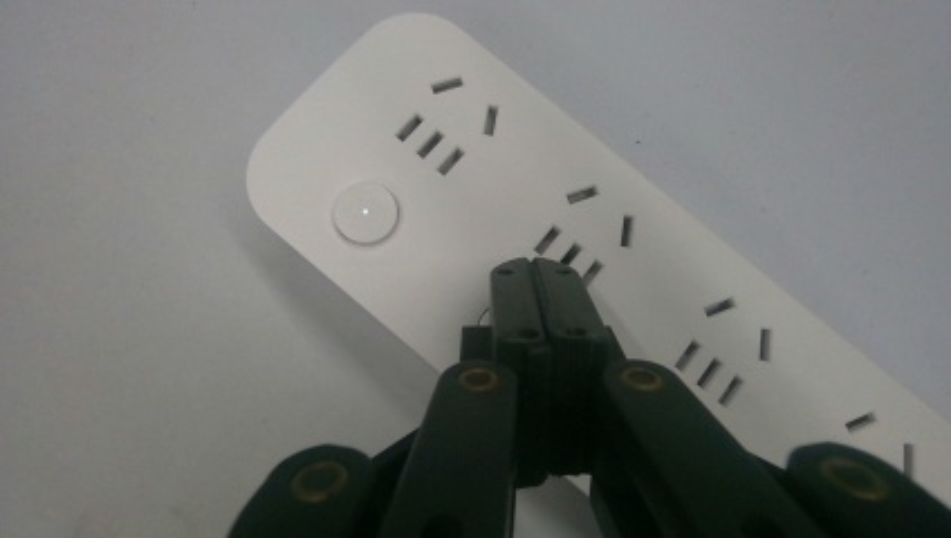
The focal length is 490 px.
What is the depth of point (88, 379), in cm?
12.9
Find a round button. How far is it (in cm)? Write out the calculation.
Position in the image: (366, 211)
Edge pixels: (333, 215), (398, 215)
Span in pixels = 398 - 333 = 65 px
Physical span ≈ 1.4 cm
Depth = focal length × physical span / span in pixels = 490 × 1.4 / 65 = 10.6 cm
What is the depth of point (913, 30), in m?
0.170
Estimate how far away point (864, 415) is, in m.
0.112
